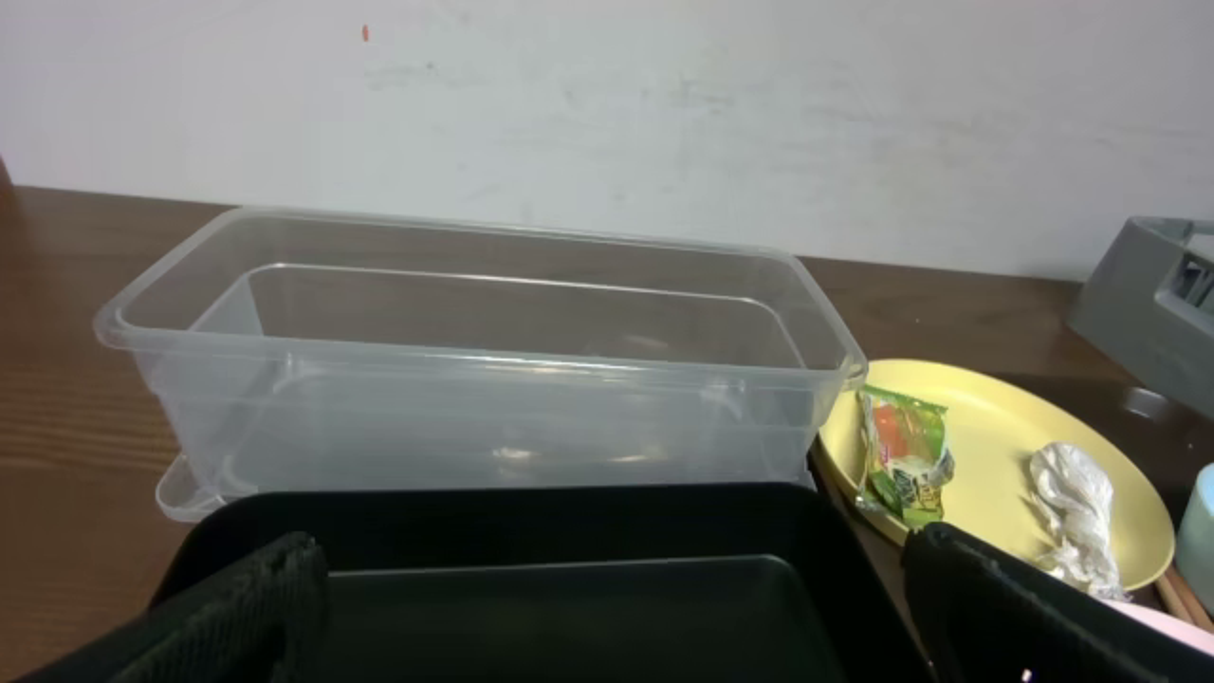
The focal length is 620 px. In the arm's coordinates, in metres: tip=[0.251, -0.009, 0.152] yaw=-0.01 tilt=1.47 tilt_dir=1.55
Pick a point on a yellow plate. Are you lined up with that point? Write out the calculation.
Yellow plate: pixel (1000, 420)
Going straight down, the gripper lands: below the picture
Offset right in the picture ≈ 0.274 m
Offset up in the picture ≈ 0.253 m
Picture right, in the arm's axes = (cos(yaw), sin(yaw)) = (cos(-0.01), sin(-0.01)) = (1.000, -0.010)
Picture up, in the arm's axes = (-sin(yaw), cos(yaw)) = (0.010, 1.000)
Move = offset right × picture right + offset up × picture up = 0.274 × (1.000, -0.010) + 0.253 × (0.010, 1.000) = (0.277, 0.250) m
Goal = tip + move = (0.251, -0.009) + (0.277, 0.250) = (0.528, 0.241) m
Distance to move = √(0.277² + 0.250²) = 0.373 m
Lined up (within 0.02 m)? 0.373 ≥ 0.02, so no
